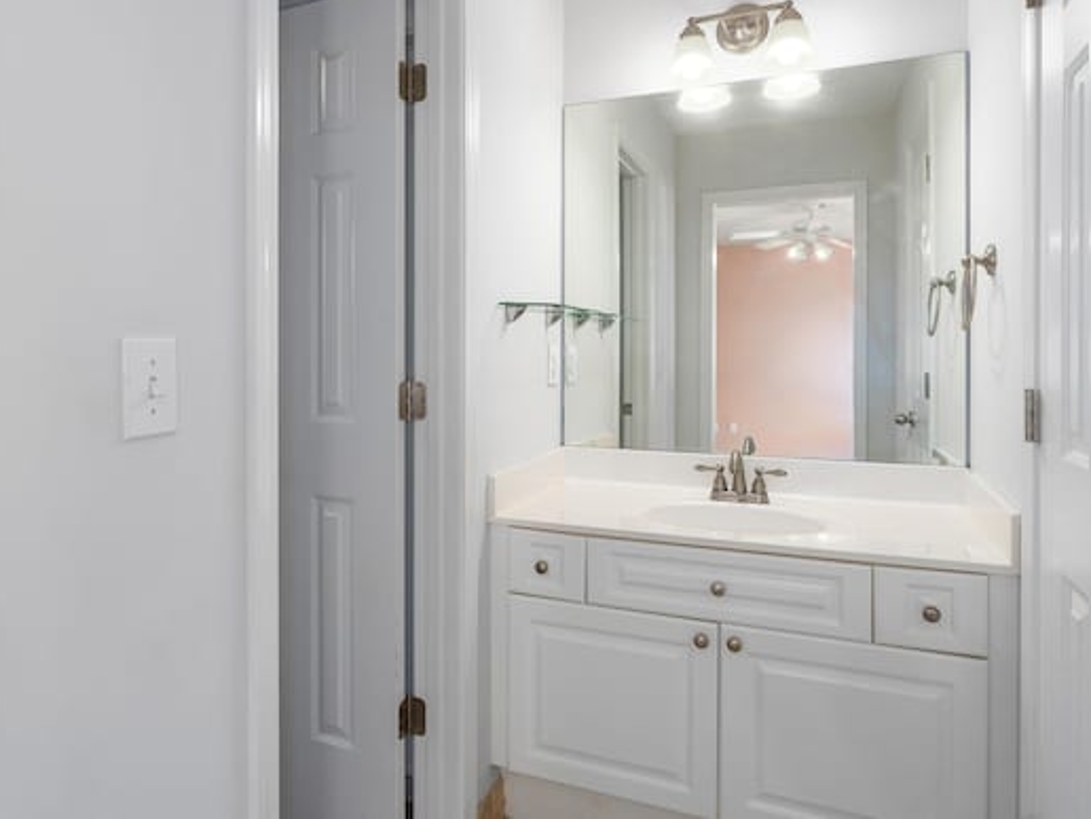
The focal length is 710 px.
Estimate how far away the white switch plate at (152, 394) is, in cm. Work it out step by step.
Edge pixels: (148, 337), (149, 437)
Actual size ~ 12.9 cm
Size in the image = sqrt((149 - 148)**2 + (437 - 337)**2) = 100 px
Depth = focal length * actual size / size in the image = 710 * 12.9 / 100 = 91.6 cm
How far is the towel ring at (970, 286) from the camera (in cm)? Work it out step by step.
Edge pixels: (971, 253), (969, 331)
Actual size ~ 19.5 cm
Size in the image = sqrt((971 - 969)**2 + (331 - 253)**2) = 78 px
Depth = focal length * actual size / size in the image = 710 * 19.5 / 78 = 177.5 cm
